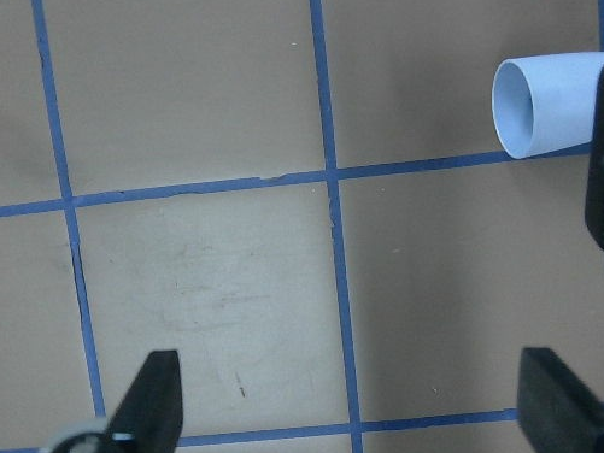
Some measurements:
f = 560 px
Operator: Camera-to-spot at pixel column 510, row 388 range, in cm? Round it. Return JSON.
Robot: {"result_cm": 52}
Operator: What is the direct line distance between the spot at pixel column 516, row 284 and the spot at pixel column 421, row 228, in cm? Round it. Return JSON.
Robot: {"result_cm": 10}
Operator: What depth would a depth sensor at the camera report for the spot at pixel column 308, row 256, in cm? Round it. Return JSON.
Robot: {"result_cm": 51}
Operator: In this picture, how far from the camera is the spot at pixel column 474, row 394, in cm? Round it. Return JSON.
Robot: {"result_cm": 52}
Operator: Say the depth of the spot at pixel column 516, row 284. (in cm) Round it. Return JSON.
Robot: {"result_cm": 51}
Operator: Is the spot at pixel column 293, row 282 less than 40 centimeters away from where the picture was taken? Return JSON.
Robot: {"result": false}
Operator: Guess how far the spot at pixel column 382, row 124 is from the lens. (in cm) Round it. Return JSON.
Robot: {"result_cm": 49}
